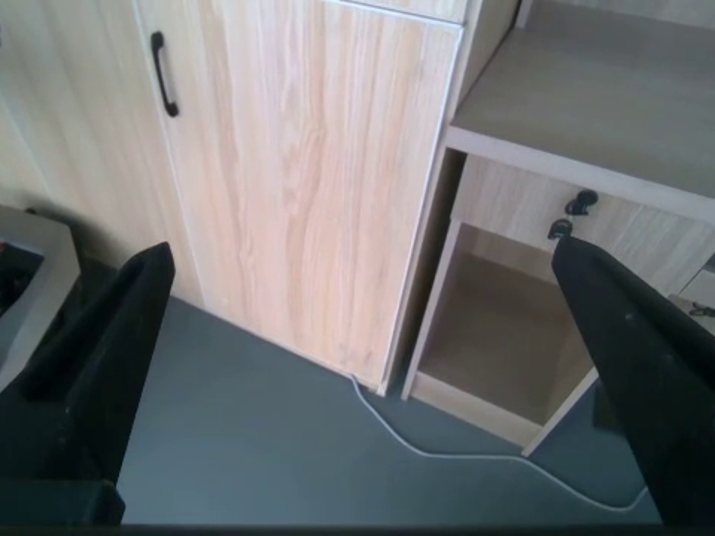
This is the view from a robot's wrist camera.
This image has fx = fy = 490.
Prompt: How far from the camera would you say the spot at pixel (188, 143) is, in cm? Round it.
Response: 78

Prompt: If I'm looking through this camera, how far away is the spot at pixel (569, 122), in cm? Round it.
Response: 61

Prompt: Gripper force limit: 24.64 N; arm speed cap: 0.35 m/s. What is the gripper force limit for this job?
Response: The gripper force limit is 24.64 N.

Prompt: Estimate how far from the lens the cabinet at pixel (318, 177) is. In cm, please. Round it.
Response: 72

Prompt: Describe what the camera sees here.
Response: The view looks down at light wood-grain furniture standing on a grey floor, with a tall closed-door unit next to a lower one that has a drawer above an open compartment. A thin pale cable runs across the floor in front of them. Two dark gripper fingers reach in from the left and right sides.

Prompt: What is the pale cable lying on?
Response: The pale cable is lying on the grey floor.

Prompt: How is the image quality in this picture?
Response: The picture is a bit soft and hazy, but the main shapes are still easy to make out.

